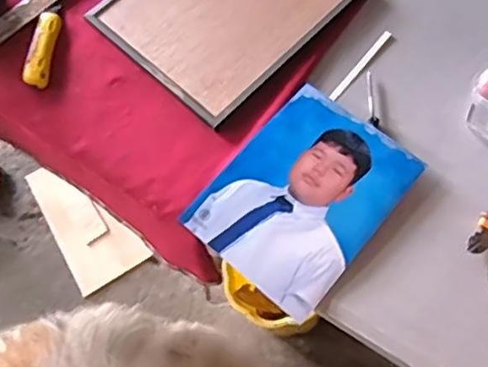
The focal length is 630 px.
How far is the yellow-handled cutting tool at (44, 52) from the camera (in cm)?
90.5
